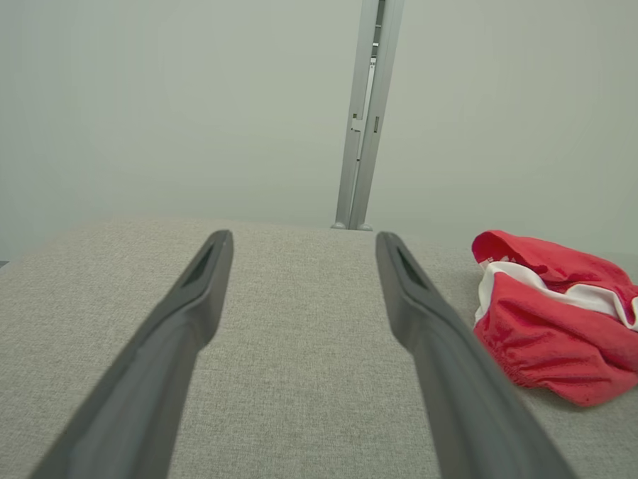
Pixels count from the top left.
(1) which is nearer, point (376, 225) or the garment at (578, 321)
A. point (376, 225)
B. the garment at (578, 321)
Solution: B. the garment at (578, 321)
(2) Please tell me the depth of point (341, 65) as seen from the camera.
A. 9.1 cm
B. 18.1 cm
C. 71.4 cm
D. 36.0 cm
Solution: C. 71.4 cm
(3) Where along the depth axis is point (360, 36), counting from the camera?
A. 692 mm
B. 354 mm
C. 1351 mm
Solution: A. 692 mm
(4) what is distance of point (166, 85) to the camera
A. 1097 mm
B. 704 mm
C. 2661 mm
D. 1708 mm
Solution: B. 704 mm
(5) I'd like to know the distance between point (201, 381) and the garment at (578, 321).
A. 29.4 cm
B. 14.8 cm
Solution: A. 29.4 cm
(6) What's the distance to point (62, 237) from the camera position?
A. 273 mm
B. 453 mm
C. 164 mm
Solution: B. 453 mm
